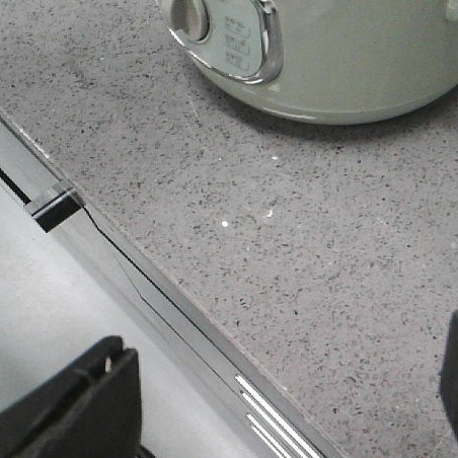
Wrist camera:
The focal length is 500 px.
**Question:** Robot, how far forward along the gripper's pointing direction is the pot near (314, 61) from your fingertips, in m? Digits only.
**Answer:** 0.210

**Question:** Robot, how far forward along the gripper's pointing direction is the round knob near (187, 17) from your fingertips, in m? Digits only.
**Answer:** 0.226

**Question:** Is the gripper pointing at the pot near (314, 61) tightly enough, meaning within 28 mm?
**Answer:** no

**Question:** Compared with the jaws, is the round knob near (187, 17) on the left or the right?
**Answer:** left

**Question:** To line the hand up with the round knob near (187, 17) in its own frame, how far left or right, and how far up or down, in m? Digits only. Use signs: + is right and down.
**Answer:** (-0.058, -0.085)

